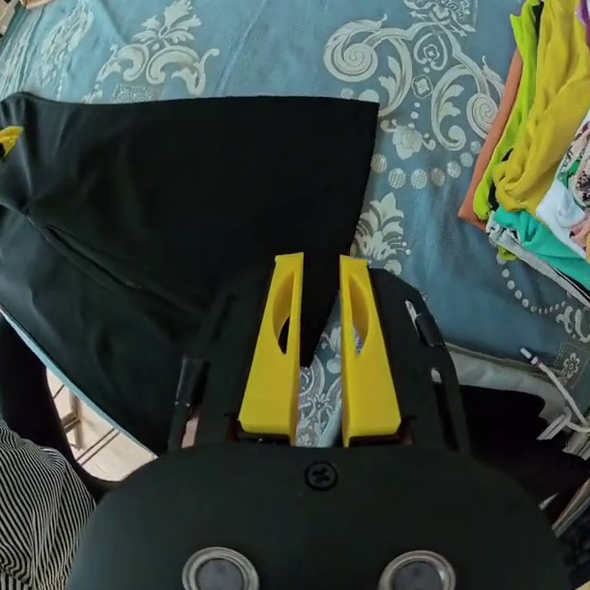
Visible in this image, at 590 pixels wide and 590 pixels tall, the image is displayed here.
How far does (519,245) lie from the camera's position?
22.2 cm

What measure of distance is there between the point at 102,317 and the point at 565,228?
0.59 metres

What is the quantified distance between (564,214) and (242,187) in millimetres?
333

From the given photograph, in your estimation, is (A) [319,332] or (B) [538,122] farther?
(A) [319,332]

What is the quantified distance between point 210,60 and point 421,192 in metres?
0.36

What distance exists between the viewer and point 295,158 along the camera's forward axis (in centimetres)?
30.5

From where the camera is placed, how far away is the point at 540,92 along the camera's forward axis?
0.11 meters

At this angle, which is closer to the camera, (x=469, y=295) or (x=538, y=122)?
(x=538, y=122)

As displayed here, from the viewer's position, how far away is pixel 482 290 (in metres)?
0.29

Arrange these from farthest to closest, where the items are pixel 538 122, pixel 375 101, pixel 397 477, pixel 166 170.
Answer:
1. pixel 166 170
2. pixel 375 101
3. pixel 538 122
4. pixel 397 477

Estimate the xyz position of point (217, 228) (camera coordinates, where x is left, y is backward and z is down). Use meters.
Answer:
(0.103, -0.340, -0.084)

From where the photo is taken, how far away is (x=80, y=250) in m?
0.39

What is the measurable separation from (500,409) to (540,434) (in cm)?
6.4

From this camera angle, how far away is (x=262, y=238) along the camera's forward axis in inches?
13.02

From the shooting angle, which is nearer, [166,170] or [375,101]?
[375,101]

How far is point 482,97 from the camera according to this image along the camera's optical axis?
243 mm

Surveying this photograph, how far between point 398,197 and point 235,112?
0.24m

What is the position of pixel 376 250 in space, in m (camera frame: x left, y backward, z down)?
(-0.097, -0.310, -0.053)

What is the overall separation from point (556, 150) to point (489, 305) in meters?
0.23

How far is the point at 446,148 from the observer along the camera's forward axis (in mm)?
271

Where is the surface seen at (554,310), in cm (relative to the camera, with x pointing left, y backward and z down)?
(-37.2, -27.8, 3.4)

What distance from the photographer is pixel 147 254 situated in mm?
365

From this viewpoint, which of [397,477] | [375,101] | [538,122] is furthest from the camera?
[375,101]
